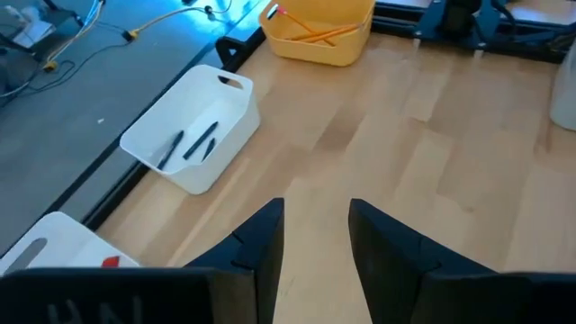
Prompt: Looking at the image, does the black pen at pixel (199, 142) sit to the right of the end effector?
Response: No

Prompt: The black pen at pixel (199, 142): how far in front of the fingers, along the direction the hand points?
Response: Around 39.7 cm

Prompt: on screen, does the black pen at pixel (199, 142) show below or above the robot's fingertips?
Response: Above

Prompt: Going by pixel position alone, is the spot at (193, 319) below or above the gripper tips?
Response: Below

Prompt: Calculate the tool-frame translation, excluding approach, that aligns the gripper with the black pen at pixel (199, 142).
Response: Left by 17.2 cm, then down by 8.3 cm

